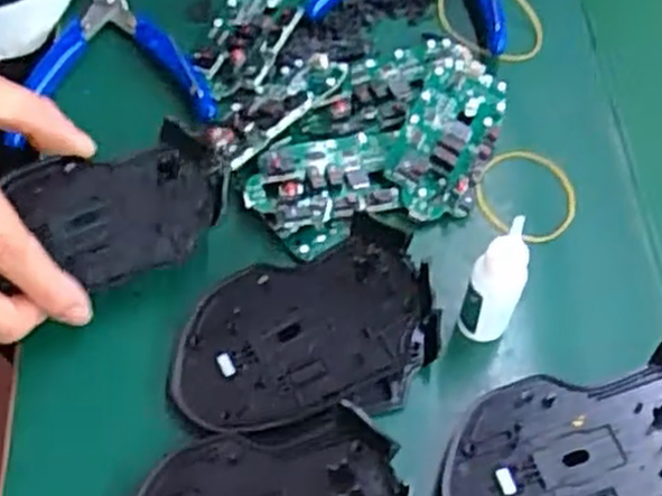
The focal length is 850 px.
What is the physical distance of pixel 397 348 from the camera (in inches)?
13.97

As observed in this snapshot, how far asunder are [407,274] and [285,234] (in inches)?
2.83

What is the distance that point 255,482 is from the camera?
328 mm

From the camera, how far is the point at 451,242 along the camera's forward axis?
0.421 meters

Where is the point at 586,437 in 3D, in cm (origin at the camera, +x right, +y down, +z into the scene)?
(10.3, 7.7, 34.0)

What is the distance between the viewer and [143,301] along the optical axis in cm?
37.9

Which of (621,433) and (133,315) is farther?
(133,315)

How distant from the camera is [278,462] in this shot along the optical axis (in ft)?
1.090

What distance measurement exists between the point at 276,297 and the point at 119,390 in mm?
79

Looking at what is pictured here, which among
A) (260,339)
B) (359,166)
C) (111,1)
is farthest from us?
(111,1)

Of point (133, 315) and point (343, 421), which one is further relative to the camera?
point (133, 315)

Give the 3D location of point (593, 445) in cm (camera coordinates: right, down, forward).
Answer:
(10.5, 7.9, 33.7)

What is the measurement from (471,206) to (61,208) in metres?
0.194

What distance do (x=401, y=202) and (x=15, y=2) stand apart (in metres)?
0.242

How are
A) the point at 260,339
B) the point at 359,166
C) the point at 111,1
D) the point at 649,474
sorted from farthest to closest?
the point at 111,1 → the point at 359,166 → the point at 260,339 → the point at 649,474

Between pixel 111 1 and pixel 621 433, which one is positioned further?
pixel 111 1

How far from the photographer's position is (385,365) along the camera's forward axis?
1.161 feet

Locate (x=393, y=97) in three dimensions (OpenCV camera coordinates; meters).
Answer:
(0.032, -0.076, 0.453)

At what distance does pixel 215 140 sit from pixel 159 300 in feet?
0.275

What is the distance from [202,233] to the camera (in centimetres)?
39.5

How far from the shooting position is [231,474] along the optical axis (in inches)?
13.07

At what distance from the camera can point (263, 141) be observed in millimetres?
420

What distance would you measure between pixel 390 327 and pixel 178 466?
0.342 ft
